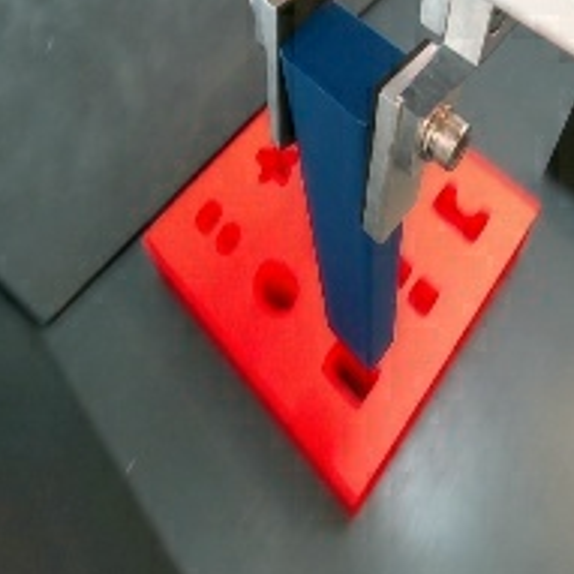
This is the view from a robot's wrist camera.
[request] Which is the far one, the point at (169, 103) or the point at (569, 482)?
[reply] the point at (169, 103)
[request] What distance separates the point at (283, 244) from the camera? No need to be exact. Don't use digits.
[reply] thirty-eight centimetres
[request] Find the real distance, not the image one, between the point at (569, 482) and the point at (61, 566). No need to be exact. Don't use digits.
[reply] thirty-three centimetres
[request] Estimate the distance between the camera and the point at (61, 566). No need to be exact. Don't use digits.
[reply] twenty-six centimetres
